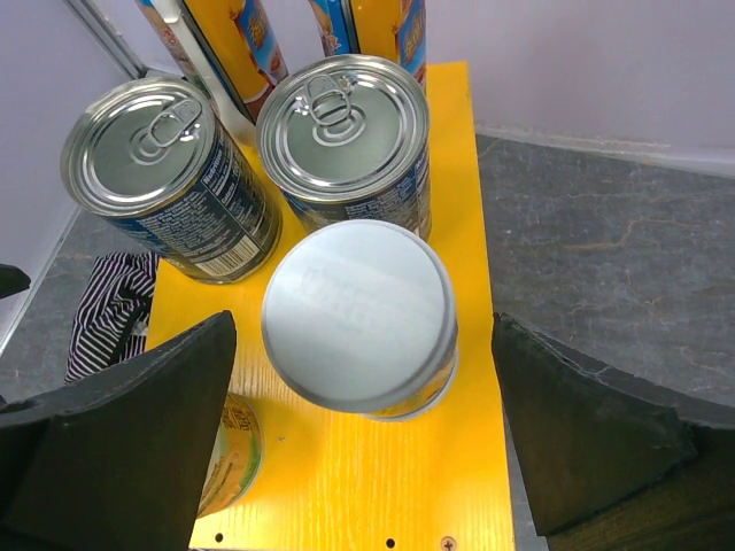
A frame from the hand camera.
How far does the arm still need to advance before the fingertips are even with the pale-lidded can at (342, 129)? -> approx. 11.5 cm
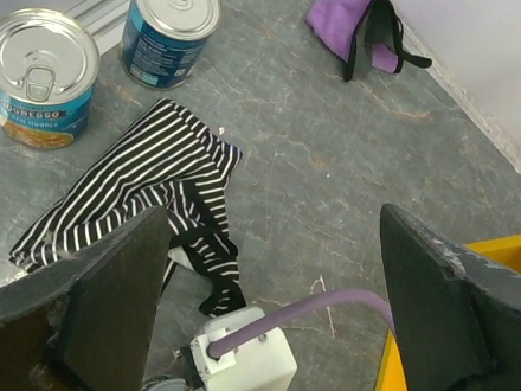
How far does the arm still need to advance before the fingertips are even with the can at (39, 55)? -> approx. 21.4 cm
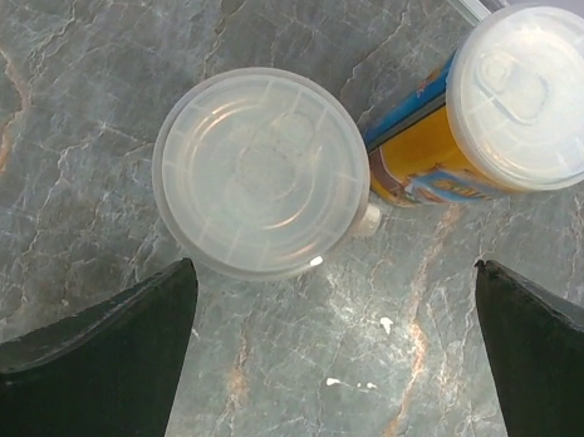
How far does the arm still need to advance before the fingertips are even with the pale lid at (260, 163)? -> approx. 2.5 cm
